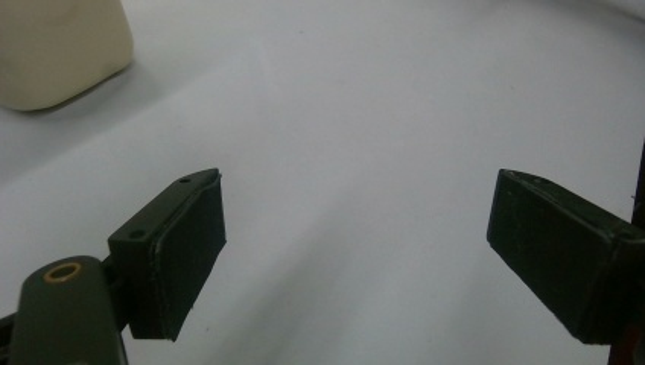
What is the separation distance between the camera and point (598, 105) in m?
0.268

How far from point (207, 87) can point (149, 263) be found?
17.5 cm

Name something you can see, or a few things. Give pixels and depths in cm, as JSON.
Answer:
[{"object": "cream square cup", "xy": [57, 46], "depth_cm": 16.5}]

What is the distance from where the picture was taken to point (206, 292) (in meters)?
0.144

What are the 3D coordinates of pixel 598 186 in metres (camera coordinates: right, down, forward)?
(0.183, 0.002, 0.217)

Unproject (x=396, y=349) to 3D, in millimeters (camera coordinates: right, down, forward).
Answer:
(32, 72, 143)

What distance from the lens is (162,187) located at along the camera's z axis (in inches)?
6.69

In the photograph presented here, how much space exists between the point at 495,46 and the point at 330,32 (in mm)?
152

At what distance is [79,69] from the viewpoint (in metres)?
0.181

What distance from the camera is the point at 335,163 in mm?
196

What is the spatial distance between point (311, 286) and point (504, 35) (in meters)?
0.304

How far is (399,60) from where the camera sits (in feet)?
0.870

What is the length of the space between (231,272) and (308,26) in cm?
21.2

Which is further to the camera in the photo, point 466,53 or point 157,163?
point 466,53

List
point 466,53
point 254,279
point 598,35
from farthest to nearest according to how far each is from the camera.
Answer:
point 598,35 → point 466,53 → point 254,279

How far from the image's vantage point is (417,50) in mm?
276

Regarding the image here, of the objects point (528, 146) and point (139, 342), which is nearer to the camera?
point (139, 342)

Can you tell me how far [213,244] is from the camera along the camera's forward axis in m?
0.092
